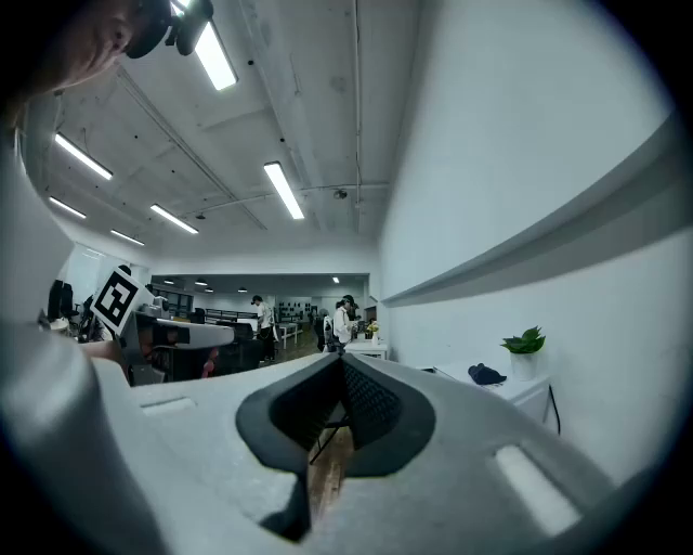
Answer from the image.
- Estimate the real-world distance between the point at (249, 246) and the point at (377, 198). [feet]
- 11.0 feet
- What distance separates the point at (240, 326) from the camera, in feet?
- 4.2 feet
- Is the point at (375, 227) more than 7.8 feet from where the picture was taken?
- yes
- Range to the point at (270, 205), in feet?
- 10.1 feet
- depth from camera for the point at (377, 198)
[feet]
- 8.4 feet
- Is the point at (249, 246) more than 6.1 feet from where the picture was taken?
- yes
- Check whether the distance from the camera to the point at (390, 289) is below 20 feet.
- yes
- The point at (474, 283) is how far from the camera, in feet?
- 2.5 feet
